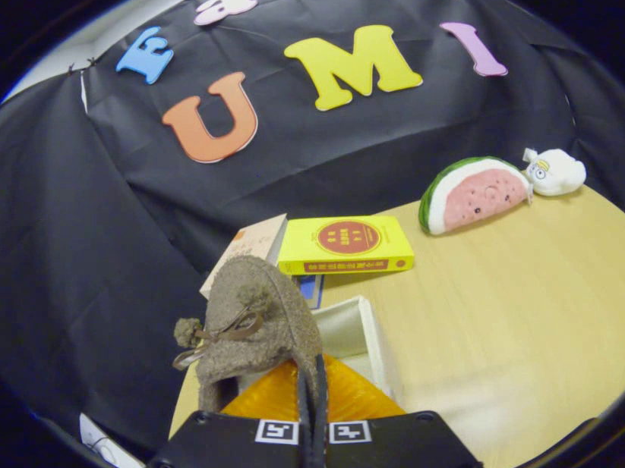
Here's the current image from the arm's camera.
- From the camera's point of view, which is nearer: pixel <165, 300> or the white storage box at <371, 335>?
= white storage box at <371, 335>
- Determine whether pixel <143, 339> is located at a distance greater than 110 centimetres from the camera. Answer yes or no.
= No
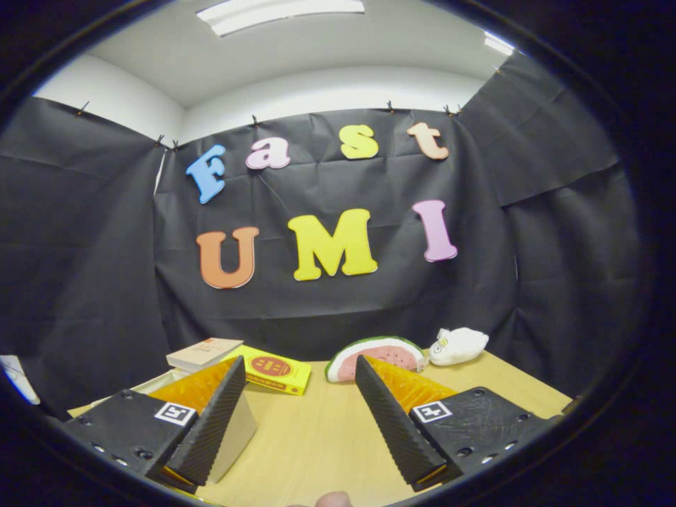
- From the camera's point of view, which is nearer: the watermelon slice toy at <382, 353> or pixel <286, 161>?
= watermelon slice toy at <382, 353>
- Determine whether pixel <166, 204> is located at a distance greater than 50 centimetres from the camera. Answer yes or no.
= Yes
